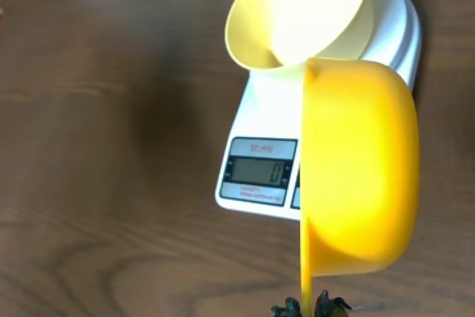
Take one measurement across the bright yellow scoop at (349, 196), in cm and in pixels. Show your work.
Actual size ~ 2.7 cm
Endpoints: (303, 196), (416, 196)
Apparent size = 416 - 303 = 113 px
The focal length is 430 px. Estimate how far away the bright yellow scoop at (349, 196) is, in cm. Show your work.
Distance = focal length * actual size / apparent size = 430 * 2.7 / 113 = 10.3 cm
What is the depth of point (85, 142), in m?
0.519
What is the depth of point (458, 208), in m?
0.282
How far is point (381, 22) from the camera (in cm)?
31.9
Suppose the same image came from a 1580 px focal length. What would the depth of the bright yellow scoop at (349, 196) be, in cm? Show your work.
Distance = focal length * actual size / apparent size = 1580 * 2.7 / 113 = 37.8 cm
